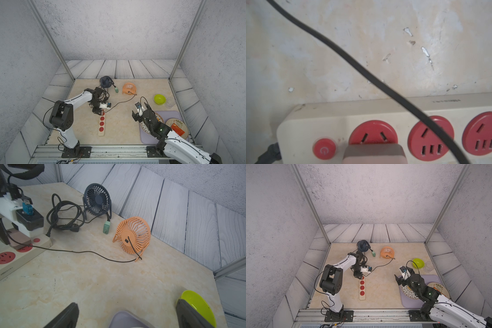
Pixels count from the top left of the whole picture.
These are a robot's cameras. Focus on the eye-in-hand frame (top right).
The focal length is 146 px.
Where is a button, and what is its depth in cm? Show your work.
Pixel: (324, 149)
Edges: (312, 149), (336, 149)
Span in pixels = 336 - 312 = 24 px
Actual span: about 1.5 cm
Depth = focal length * actual span / span in pixels = 146 * 1.5 / 24 = 9.1 cm
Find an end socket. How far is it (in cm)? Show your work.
Pixel: (373, 133)
Edges: (352, 132), (395, 131)
Span in pixels = sqrt((395 - 352)^2 + (132 - 131)^2) = 43 px
Actual span: about 3.0 cm
Depth = focal length * actual span / span in pixels = 146 * 3.0 / 43 = 10.2 cm
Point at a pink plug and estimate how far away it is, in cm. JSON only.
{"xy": [373, 160], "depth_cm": 8.5}
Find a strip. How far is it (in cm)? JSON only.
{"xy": [473, 105], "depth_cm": 11.2}
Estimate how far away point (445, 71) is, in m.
0.125
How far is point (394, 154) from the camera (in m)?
0.089
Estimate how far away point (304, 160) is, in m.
0.102
